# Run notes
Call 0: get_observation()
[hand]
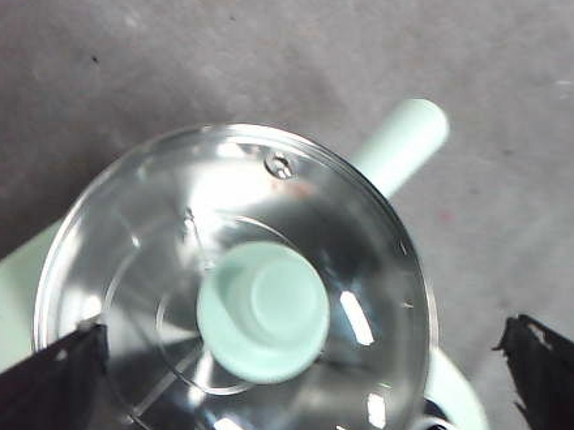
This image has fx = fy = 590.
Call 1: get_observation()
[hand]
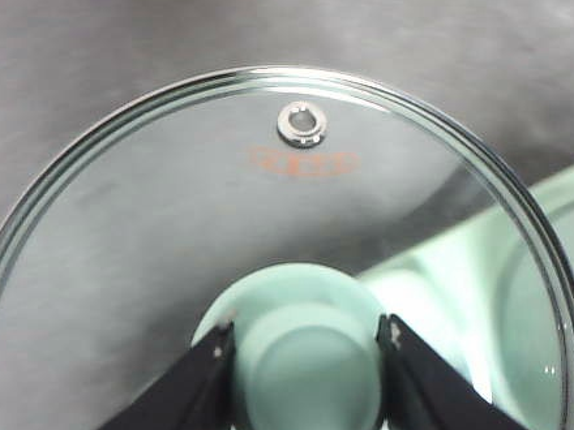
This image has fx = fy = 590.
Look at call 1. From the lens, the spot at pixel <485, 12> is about 15.7 inches away.
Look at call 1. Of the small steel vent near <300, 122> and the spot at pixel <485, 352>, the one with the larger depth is the spot at pixel <485, 352>.
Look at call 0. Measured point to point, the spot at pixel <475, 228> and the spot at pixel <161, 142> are 11.6 inches apart.
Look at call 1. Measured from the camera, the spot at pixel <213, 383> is 3.9 inches away.
